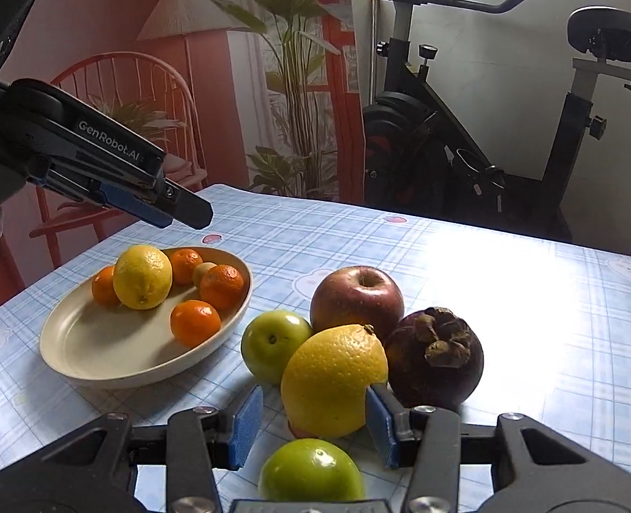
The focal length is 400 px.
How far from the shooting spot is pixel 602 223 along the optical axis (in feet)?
3.291

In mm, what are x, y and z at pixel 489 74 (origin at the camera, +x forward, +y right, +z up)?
(1136, 564, 604)

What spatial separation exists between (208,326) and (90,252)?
1.062ft

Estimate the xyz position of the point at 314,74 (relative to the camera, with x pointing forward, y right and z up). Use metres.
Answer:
(1.034, -0.003, 0.503)

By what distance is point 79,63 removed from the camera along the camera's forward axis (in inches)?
27.63

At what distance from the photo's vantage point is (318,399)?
17.0cm

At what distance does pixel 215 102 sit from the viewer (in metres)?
0.926

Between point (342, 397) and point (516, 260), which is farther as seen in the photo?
point (516, 260)

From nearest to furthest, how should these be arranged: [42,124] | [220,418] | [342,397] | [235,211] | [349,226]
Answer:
[220,418] < [42,124] < [342,397] < [349,226] < [235,211]

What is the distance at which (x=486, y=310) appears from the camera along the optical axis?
0.302m

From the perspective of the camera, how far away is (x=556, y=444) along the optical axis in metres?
0.067

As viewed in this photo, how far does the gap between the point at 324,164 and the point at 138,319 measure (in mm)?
904

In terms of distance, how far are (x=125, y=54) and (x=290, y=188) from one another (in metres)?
0.577

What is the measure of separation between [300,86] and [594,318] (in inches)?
37.42

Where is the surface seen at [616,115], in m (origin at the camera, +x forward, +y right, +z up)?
(0.845, 0.835, 0.417)

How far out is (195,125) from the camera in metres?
0.920

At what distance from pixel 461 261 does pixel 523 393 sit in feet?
0.577

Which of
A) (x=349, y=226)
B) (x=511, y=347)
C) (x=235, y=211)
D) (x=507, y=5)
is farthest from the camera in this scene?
(x=507, y=5)

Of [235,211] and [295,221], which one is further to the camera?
[235,211]

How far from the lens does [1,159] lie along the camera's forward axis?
14.8 cm

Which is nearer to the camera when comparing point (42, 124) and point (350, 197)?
point (42, 124)

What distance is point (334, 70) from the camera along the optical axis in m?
1.062

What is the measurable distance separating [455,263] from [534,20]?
3.399 ft
